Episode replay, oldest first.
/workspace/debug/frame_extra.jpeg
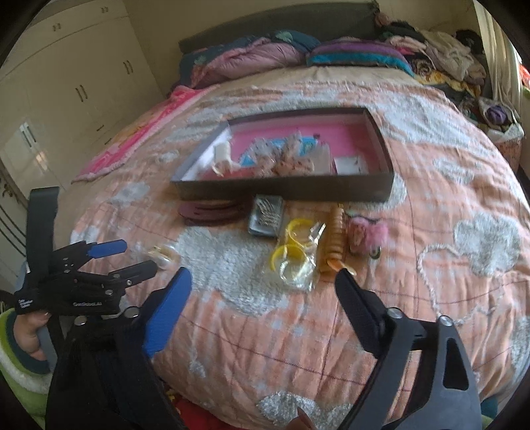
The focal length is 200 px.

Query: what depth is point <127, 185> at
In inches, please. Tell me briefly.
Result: Around 16.8 inches.
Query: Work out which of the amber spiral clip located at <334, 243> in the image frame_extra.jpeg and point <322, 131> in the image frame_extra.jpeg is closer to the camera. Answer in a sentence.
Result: The amber spiral clip located at <334, 243> in the image frame_extra.jpeg is nearer the lens.
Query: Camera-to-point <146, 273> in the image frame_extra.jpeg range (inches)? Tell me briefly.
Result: About 6.8 inches from the camera.
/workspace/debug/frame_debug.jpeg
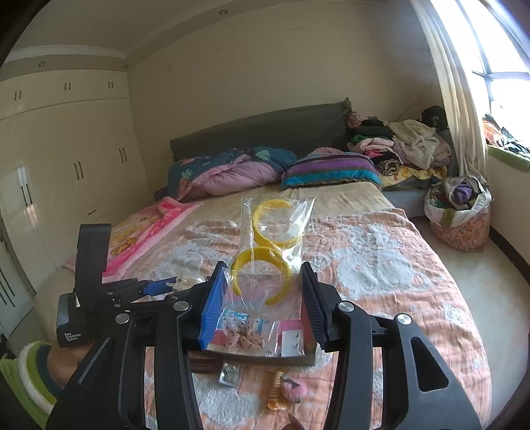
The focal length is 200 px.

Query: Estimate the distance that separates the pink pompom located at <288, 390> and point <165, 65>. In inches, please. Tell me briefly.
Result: roughly 132.6 inches
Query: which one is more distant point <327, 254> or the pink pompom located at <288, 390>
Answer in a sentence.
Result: It's point <327, 254>.
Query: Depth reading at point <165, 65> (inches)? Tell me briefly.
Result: Roughly 80.8 inches.
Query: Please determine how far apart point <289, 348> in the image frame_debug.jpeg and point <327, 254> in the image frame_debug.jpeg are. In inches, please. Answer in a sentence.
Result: I get 13.0 inches.
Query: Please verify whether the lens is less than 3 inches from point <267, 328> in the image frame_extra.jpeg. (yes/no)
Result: No
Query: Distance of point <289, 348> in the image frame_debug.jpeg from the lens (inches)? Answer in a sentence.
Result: It's about 12.1 inches away.
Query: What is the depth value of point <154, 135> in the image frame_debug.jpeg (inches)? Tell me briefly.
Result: About 97.2 inches from the camera.
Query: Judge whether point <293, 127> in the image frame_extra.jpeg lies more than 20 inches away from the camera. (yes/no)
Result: No
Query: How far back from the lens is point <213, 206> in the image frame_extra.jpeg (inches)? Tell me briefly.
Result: 10.5 inches or so.
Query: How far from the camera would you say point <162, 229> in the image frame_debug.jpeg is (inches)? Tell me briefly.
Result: About 40.4 inches.
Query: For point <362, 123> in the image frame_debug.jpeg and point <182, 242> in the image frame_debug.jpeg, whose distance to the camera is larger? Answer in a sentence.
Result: The farther one is point <362, 123> in the image frame_debug.jpeg.
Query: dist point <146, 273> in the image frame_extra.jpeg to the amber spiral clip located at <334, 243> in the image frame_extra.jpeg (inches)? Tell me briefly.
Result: Straight line: 7.4 inches.
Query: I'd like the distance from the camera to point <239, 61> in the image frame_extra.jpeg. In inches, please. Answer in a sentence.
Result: I'd estimate 41.0 inches.
